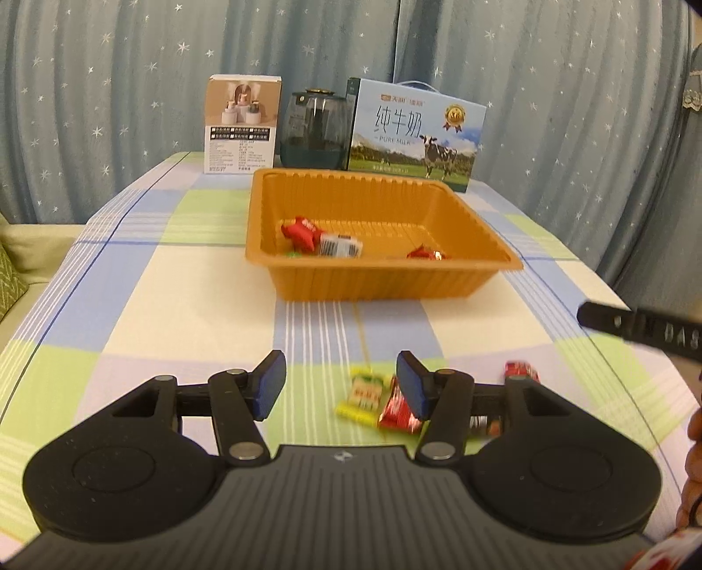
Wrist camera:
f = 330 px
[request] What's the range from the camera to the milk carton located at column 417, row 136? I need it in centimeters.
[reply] about 59.4 cm
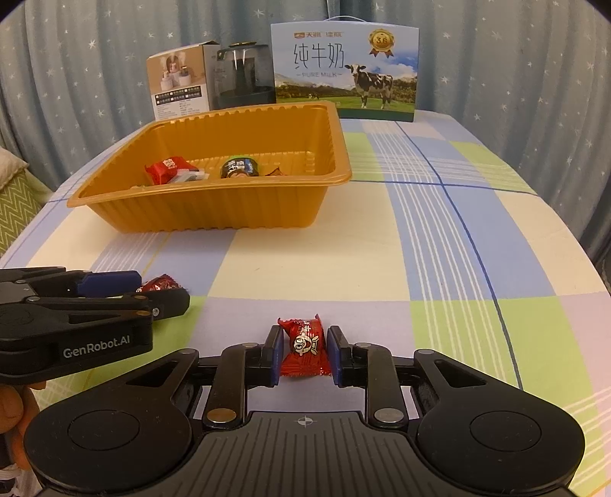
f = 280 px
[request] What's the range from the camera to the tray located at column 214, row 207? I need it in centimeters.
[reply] about 23.0 cm
